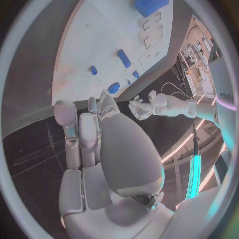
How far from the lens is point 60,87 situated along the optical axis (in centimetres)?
13.3

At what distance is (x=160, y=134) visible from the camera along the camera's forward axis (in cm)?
87.7

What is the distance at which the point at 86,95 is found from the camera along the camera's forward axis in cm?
24.3

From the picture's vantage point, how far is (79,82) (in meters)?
0.166

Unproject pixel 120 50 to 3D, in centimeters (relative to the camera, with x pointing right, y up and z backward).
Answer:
(0.9, 13.9, -13.4)

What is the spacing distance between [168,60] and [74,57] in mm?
568

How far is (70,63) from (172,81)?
0.866 m

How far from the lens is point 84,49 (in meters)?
0.097

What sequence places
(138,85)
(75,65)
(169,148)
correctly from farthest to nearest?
(169,148) > (138,85) > (75,65)

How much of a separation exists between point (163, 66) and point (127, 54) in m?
0.417

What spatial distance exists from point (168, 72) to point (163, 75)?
6.3 cm

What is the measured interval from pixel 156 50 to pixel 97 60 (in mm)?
238

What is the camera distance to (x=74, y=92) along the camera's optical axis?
0.184m

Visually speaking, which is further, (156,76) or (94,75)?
(156,76)

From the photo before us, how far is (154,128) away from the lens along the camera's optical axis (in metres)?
0.902

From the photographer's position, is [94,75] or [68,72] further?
[94,75]

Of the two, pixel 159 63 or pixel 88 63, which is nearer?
pixel 88 63

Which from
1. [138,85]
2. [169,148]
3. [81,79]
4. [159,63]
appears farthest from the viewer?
[169,148]

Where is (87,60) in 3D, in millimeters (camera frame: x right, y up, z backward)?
(-66, 108, -122)

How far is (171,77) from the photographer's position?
21.35 inches

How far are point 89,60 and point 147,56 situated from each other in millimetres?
217

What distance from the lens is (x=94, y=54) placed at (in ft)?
0.389

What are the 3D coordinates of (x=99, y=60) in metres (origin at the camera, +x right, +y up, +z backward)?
(-0.044, 0.119, -0.144)
